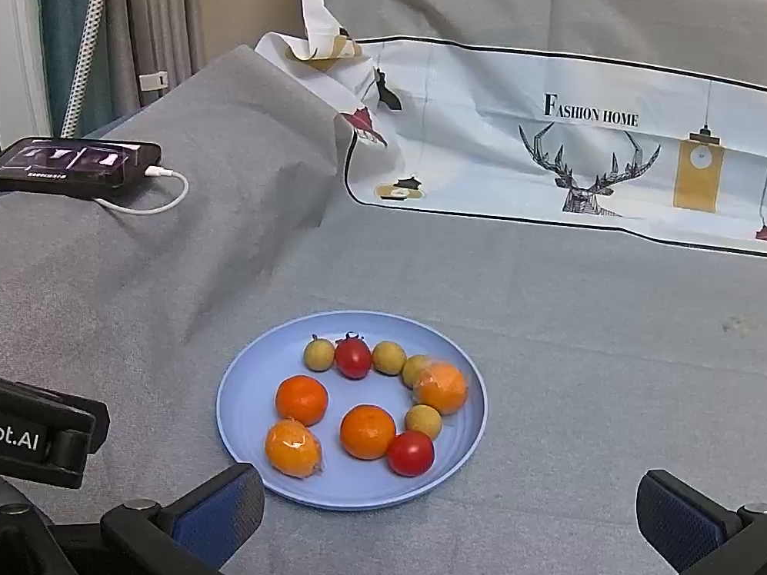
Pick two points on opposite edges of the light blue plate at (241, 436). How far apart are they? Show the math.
Actual size ≈ 19.9 cm
Edge pixels: (215, 411), (489, 411)
Size in pixels = 489 - 215 = 274 px
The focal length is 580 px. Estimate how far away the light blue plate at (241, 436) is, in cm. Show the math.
Depth = focal length × actual size / size in pixels = 580 × 19.9 / 274 = 42.1 cm
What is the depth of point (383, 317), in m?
0.488
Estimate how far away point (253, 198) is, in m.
0.496
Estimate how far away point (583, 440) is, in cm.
42.6
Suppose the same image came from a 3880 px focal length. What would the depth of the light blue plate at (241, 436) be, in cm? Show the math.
Depth = focal length × actual size / size in pixels = 3880 × 19.9 / 274 = 281.8 cm
